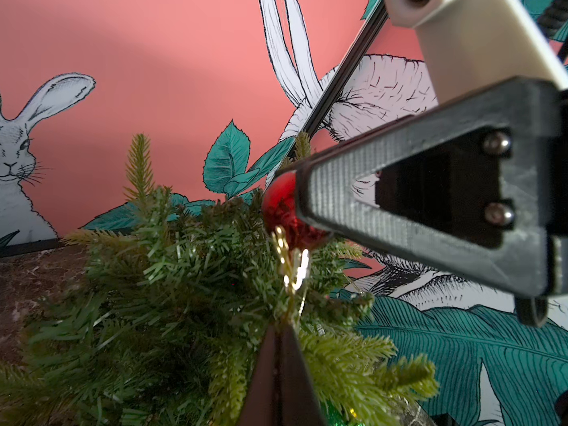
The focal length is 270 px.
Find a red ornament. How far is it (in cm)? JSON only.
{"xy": [278, 202], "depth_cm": 9.1}
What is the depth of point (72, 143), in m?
0.432
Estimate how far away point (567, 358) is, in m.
0.545
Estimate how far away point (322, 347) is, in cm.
12.2
